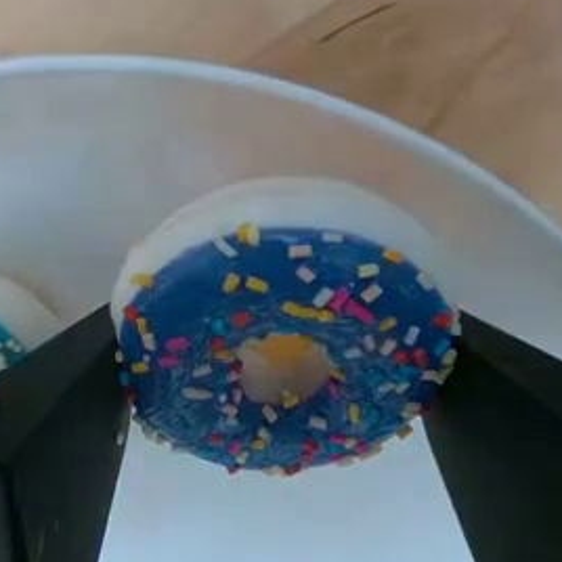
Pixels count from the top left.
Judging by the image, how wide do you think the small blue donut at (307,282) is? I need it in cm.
4.3 centimetres
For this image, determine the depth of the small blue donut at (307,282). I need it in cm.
8.1 centimetres
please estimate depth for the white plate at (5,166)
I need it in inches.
3.7 inches
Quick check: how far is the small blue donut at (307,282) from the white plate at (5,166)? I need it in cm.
4.5 centimetres
